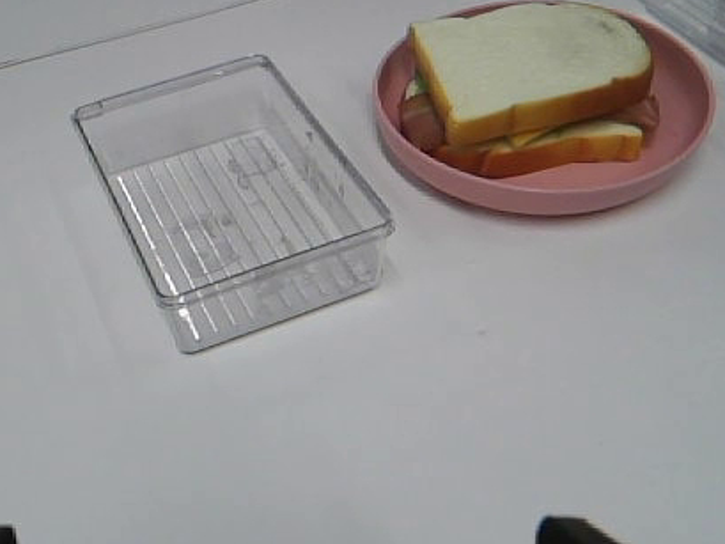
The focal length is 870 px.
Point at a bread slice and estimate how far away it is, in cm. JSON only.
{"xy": [534, 64], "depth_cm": 53.7}
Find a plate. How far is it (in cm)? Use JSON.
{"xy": [573, 188], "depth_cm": 53.2}
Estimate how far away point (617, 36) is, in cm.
54.7
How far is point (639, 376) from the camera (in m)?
0.446
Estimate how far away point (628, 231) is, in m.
0.515
